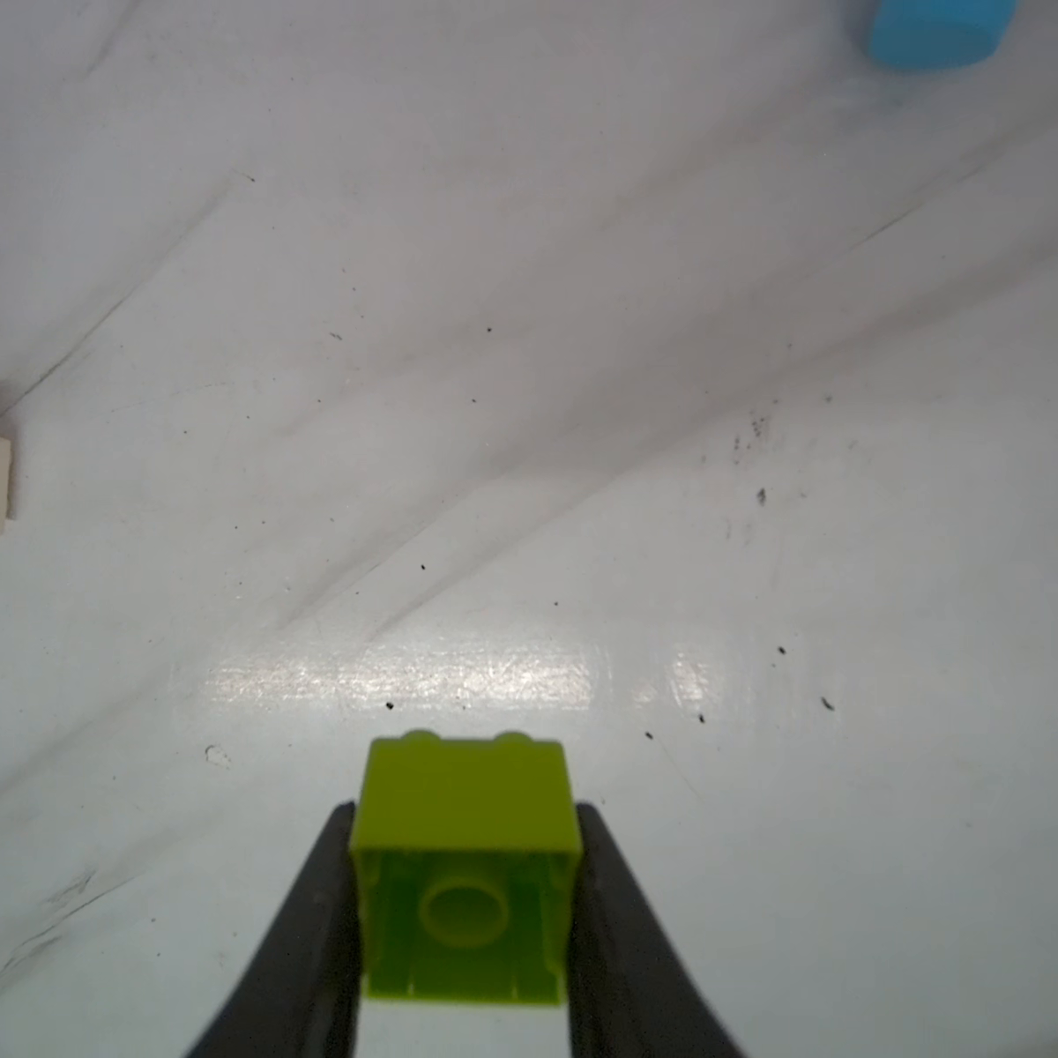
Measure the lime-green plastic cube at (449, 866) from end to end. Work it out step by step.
Physical size ≈ 3.0 cm
Opposite edges: (354, 863), (576, 870)
Apparent size = √((576 - 354)² + (870 - 863)²) = 222 px
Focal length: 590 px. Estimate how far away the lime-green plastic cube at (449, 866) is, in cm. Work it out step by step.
Depth = focal length · physical size / apparent size = 590 · 3.0 / 222 = 8.0 cm
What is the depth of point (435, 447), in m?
0.178
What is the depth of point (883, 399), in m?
0.159
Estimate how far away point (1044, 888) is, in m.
0.182
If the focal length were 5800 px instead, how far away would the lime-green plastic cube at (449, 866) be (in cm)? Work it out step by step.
Depth = focal length · physical size / apparent size = 5800 · 3.0 / 222 = 78.4 cm
